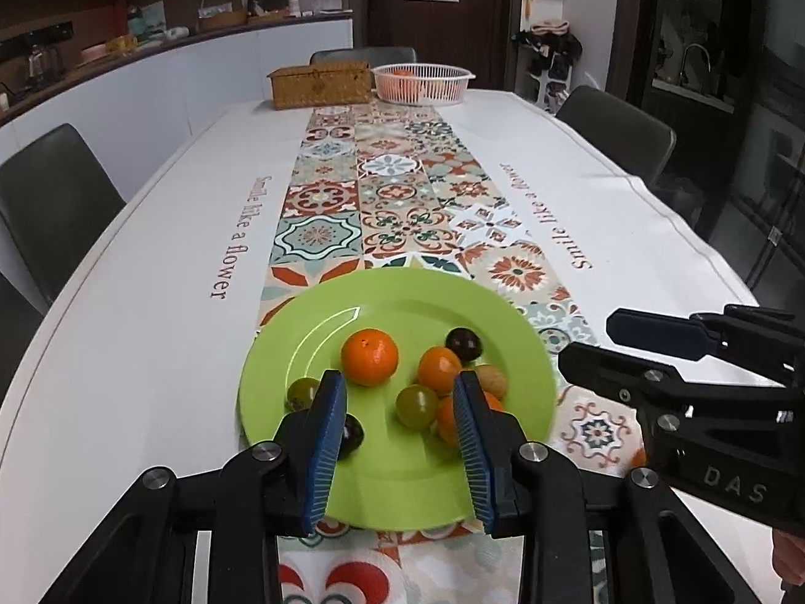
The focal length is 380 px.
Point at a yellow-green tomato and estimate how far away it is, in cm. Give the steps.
Pixel: (415, 406)
Opposite edges: (395, 401), (436, 413)
Span in pixels = sqrt((436 - 395)^2 + (413 - 401)^2) = 43 px
Physical span ≈ 2.6 cm
Depth = focal length * physical span / span in pixels = 380 * 2.6 / 43 = 23.0 cm
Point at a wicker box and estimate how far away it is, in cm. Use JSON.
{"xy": [320, 85], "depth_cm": 83.2}
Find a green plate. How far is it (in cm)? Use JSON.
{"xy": [404, 489], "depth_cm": 19.4}
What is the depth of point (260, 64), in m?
1.532
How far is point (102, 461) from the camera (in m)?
0.197
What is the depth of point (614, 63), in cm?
139.4
